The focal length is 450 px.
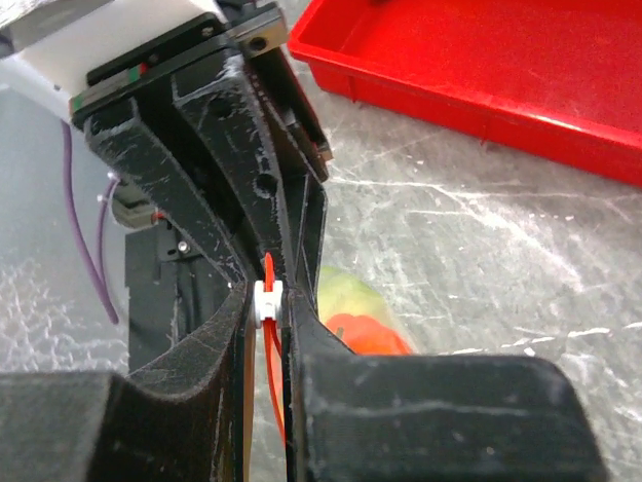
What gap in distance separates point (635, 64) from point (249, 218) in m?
0.473

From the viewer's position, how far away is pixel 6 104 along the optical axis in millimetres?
639

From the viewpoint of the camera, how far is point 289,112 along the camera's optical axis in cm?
17.8

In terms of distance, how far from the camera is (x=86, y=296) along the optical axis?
19.01 inches

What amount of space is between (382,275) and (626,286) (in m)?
0.199

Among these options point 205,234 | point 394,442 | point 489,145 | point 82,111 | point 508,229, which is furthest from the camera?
point 489,145

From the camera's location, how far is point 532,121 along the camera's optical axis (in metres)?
0.373

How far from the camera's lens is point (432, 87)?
402 millimetres

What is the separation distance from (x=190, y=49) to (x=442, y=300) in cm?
33.4

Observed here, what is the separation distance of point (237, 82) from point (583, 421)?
0.121 meters

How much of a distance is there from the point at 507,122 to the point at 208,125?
34.4 cm

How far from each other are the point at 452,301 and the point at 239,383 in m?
0.325

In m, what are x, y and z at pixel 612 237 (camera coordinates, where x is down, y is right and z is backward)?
(-0.003, 0.251, -0.401)

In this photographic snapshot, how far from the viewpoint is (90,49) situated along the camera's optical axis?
0.129m

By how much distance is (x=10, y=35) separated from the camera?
0.101m

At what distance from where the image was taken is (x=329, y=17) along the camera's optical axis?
0.486 metres

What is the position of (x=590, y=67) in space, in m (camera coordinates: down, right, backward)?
(-0.174, 0.269, -0.462)

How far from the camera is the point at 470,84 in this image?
1.583 ft

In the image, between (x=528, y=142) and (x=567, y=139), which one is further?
(x=528, y=142)

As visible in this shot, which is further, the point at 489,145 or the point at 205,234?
the point at 489,145

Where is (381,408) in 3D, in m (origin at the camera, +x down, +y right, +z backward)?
(0.012, 0.004, -0.033)

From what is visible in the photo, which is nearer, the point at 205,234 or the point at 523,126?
the point at 205,234

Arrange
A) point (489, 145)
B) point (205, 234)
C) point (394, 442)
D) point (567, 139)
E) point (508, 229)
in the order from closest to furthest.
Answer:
1. point (394, 442)
2. point (205, 234)
3. point (567, 139)
4. point (508, 229)
5. point (489, 145)
